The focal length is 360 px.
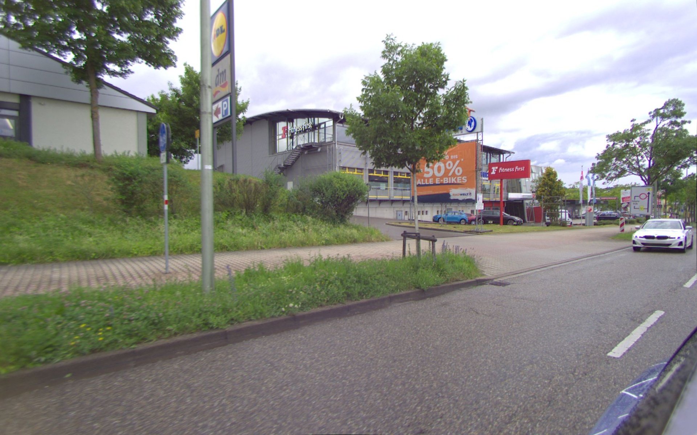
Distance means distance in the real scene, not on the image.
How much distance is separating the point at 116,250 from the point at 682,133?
114 feet

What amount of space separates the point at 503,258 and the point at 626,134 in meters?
20.4

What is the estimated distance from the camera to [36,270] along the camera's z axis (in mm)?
7395

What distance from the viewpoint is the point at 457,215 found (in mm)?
43020

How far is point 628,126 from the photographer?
2609cm

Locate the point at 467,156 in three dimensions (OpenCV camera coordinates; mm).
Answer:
(8061, -3557, 23492)

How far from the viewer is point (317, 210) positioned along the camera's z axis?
54.0ft

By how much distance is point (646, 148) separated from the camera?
84.3 feet

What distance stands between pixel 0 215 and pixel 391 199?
34.3 m

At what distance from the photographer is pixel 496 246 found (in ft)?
49.3

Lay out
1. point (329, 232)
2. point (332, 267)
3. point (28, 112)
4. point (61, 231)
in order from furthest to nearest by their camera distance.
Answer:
point (28, 112), point (329, 232), point (61, 231), point (332, 267)

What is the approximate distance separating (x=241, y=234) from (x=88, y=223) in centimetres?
455

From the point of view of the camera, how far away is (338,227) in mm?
15035

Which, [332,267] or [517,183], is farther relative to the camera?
[517,183]

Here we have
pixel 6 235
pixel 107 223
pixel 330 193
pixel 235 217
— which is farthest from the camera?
pixel 330 193

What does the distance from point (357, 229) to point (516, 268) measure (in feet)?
21.4

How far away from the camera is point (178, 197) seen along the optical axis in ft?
48.6

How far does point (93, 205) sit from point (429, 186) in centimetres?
1971

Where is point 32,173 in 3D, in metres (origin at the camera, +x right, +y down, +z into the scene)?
(-10.96, -1.36, 12.67)

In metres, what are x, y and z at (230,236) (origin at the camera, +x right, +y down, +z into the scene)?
(-3.61, 0.71, 11.47)

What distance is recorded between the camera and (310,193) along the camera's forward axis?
1708 cm

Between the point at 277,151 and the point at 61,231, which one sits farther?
the point at 277,151

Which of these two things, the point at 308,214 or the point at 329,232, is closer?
the point at 329,232
